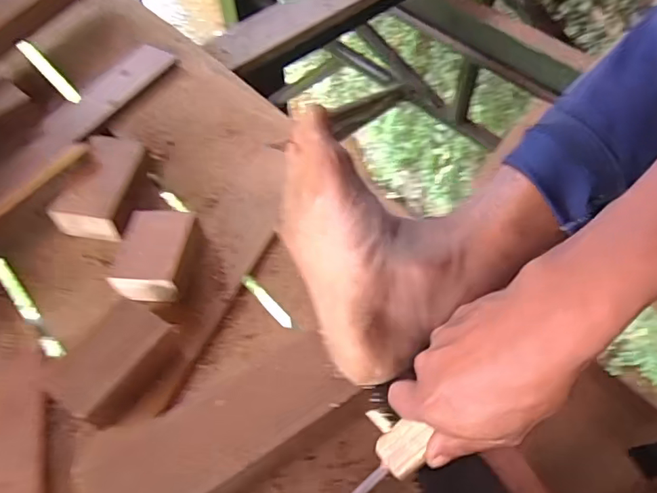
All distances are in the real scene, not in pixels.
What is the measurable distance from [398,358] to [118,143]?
44.5 centimetres

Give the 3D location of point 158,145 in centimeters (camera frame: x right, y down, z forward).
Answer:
(-21.6, -12.7, 68.5)

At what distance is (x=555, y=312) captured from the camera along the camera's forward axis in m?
0.278

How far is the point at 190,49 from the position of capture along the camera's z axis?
79.7 centimetres

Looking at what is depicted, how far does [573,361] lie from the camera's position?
27.4 cm

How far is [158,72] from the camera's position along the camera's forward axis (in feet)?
2.478

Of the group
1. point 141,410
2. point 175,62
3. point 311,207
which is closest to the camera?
point 311,207

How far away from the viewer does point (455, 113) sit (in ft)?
5.022

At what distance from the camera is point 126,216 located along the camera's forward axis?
591mm

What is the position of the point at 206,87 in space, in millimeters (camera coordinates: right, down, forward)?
(-170, -224, 758)

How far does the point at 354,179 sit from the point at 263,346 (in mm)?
205

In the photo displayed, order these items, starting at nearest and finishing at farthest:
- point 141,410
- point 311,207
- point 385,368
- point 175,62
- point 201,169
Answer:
1. point 385,368
2. point 311,207
3. point 141,410
4. point 201,169
5. point 175,62

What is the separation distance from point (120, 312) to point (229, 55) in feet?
1.522

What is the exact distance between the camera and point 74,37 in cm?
79.0

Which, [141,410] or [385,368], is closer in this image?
[385,368]

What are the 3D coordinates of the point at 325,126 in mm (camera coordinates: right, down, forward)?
(-3, -99, 450)

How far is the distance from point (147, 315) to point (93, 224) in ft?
0.487

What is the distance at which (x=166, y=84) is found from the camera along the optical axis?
2.476 ft

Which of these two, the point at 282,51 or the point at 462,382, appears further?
the point at 282,51

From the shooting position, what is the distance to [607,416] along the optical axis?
18.89 inches

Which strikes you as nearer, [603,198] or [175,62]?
[603,198]

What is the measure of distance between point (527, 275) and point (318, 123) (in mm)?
228

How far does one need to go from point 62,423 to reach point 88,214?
21.5 centimetres
